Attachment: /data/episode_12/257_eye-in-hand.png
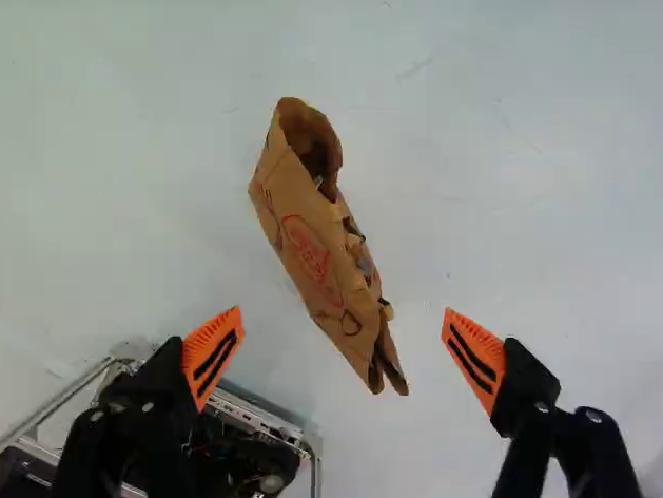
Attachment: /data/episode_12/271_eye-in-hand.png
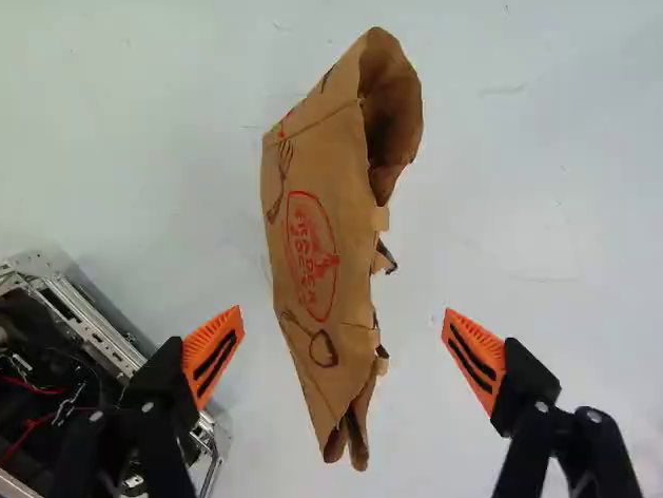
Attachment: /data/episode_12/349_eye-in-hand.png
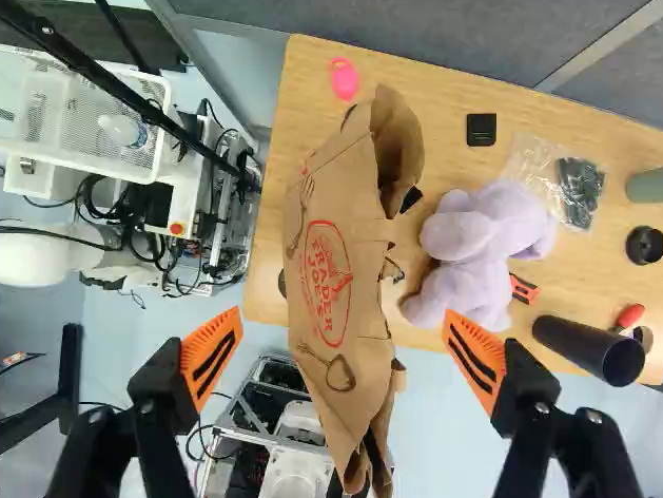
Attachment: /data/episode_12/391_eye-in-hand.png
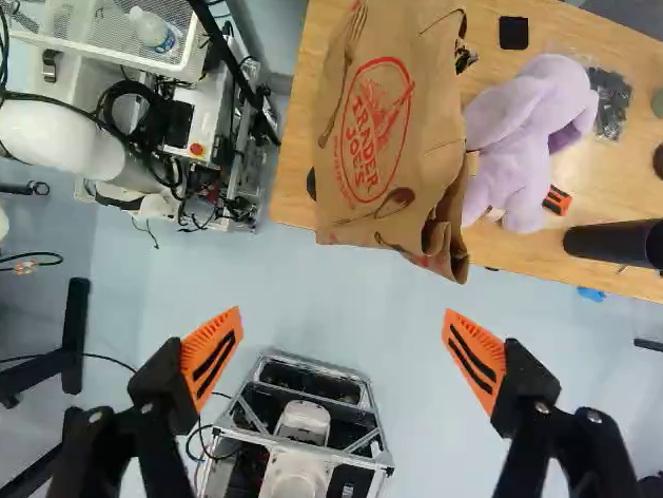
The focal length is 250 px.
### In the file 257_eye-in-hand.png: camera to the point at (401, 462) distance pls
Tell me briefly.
Its depth is about 764 millimeters.

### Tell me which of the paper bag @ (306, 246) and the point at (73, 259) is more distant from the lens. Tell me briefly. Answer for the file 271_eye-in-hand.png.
The point at (73, 259) is farther.

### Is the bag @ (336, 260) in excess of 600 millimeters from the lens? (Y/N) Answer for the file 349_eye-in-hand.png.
N

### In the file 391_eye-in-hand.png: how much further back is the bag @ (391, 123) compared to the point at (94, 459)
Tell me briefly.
234 millimeters, approximately.

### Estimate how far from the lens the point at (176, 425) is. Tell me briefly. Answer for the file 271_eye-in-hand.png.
About 108 millimeters.

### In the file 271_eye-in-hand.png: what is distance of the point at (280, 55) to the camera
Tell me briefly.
Depth: 451 millimeters.

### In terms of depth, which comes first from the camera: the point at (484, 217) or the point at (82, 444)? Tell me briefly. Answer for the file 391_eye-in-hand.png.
The point at (82, 444) is closer.

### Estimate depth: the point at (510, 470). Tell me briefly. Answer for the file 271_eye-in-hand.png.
That's 77 millimeters.

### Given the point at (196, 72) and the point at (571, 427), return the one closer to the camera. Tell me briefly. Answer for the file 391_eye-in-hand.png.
That's the point at (571, 427).

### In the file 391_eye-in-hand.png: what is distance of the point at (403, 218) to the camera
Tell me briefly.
It's roughly 240 millimeters from the lens.

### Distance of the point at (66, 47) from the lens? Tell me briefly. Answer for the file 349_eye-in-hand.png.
Around 281 millimeters.

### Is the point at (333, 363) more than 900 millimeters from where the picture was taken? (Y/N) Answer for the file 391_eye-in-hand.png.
Y

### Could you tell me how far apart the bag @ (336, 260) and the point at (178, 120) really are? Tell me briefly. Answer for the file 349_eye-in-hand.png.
I'd say 536 millimeters.

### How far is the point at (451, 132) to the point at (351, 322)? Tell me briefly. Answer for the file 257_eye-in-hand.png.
494 millimeters or so.

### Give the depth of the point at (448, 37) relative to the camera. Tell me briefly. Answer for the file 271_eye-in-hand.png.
Somewhere near 443 millimeters.

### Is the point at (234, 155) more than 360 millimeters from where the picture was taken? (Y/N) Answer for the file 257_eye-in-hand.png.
Y

